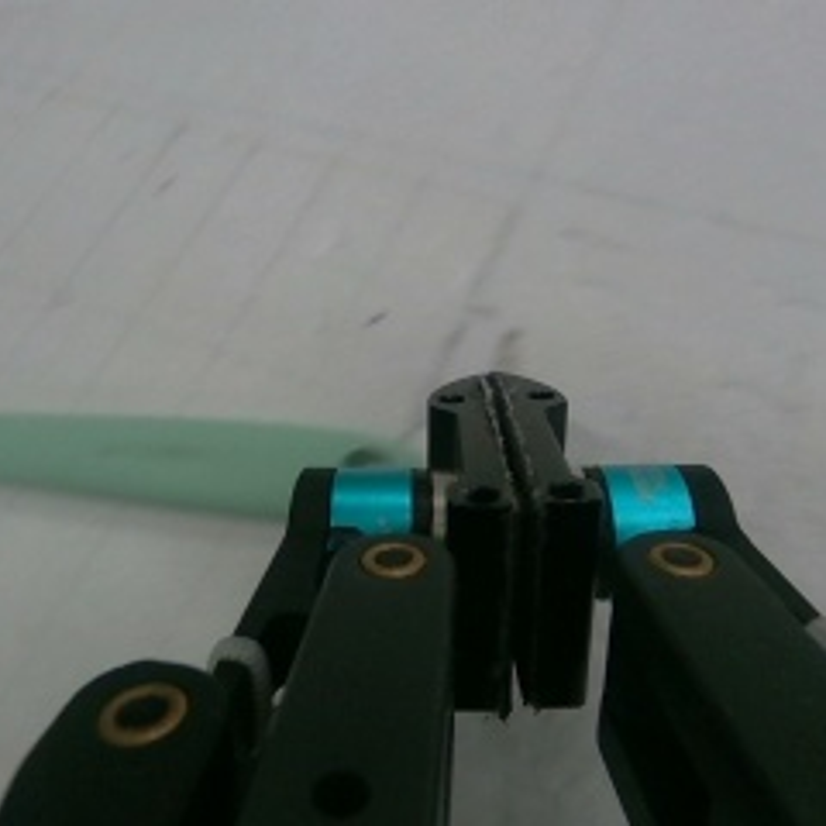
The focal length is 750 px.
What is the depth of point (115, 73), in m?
0.18
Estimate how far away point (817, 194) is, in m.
0.13
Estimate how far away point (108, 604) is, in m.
0.12
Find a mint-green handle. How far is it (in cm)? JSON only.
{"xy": [187, 462], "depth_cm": 12.6}
